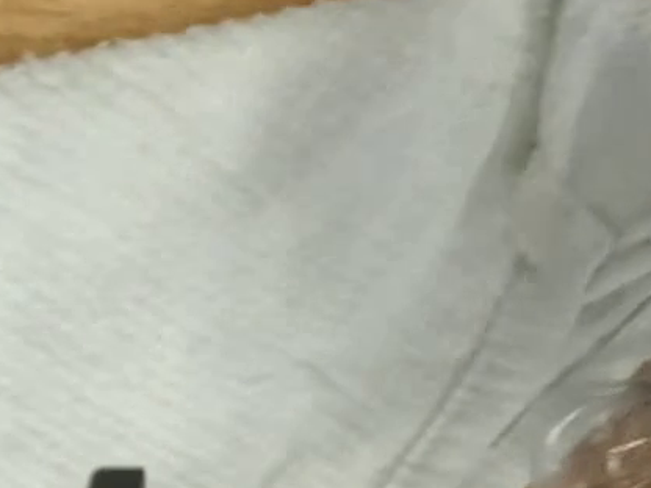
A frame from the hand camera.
**Question:** Let me know the depth of the towel @ (x=127, y=330).
**Answer:** 0.244 m.

**Question:** What's the depth of the spot at (x=7, y=257) in this frame?
**Answer:** 0.239 m.

**Question:** Estimate the distance from the camera to the spot at (x=371, y=348).
**Answer:** 0.250 m.

**Question:** What's the distance to the spot at (x=531, y=449) from the camera position?
**Answer:** 0.261 m.

**Question:** Is the spot at (x=551, y=424) in excess of 0.1 m from the lens? Write 1 for yes and 0 for no.
**Answer:** 1

